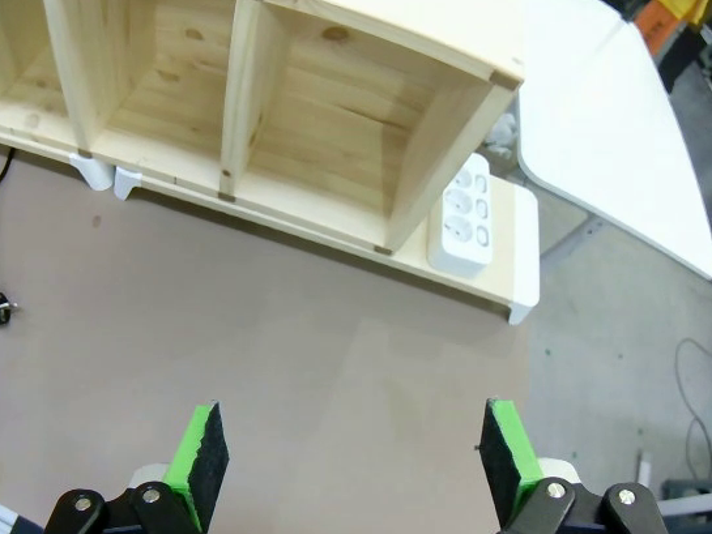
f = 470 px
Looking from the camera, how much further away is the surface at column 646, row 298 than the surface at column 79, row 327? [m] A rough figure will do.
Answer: 1.57 m.
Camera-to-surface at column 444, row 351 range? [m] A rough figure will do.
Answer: 0.58 m.
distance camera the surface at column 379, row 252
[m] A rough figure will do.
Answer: 0.55 m.
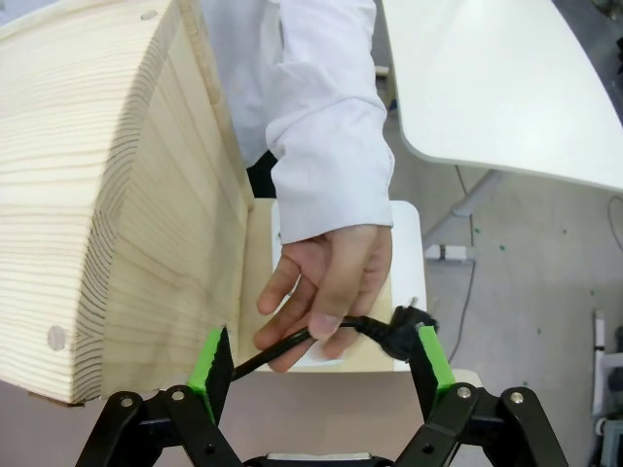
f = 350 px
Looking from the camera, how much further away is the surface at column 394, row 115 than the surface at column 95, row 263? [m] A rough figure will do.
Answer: 1.49 m.
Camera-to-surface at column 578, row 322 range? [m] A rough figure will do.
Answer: 1.29 m.
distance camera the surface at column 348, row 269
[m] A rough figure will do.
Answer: 0.23 m.
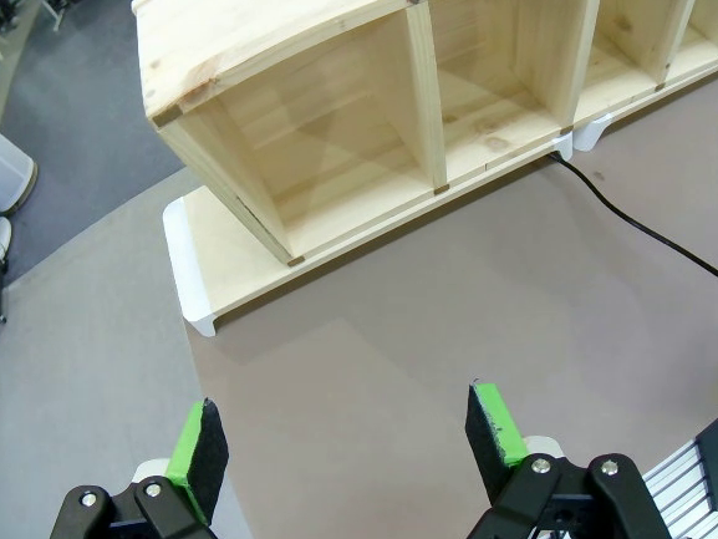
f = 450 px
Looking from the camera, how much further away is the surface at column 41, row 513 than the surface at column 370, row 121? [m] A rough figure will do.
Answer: 0.64 m.
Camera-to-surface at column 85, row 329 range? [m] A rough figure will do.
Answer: 1.41 m.
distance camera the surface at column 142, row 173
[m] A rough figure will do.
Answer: 1.60 m.
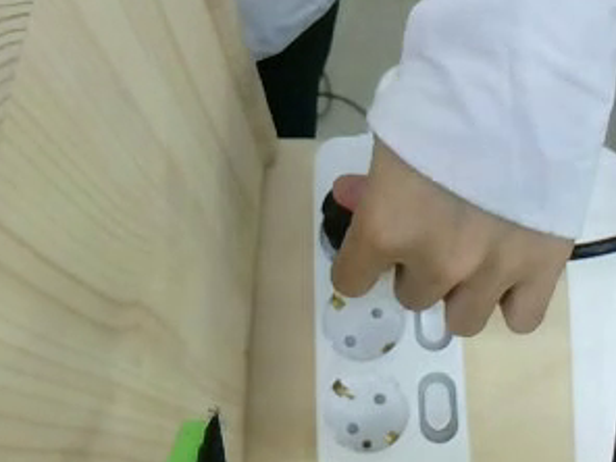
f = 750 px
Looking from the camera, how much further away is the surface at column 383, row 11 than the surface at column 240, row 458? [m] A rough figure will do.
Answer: 1.18 m.
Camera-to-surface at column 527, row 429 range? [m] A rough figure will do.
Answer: 0.36 m.
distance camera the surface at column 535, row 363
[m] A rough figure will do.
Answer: 0.37 m.
